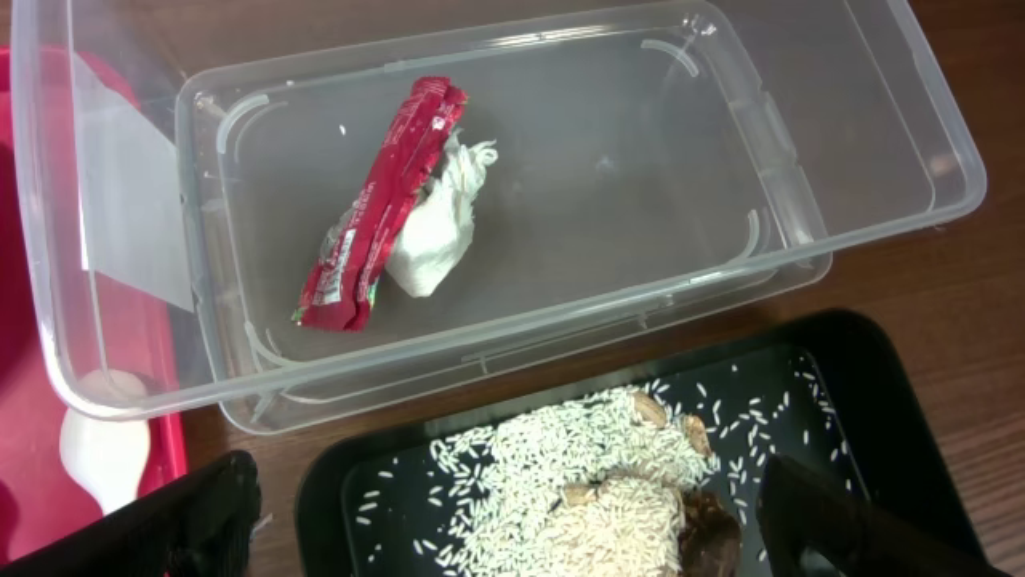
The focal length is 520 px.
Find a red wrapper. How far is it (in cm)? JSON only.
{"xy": [337, 302], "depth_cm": 21.0}
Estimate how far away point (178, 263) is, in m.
0.210
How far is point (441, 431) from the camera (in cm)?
23.3
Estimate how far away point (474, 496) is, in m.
0.232
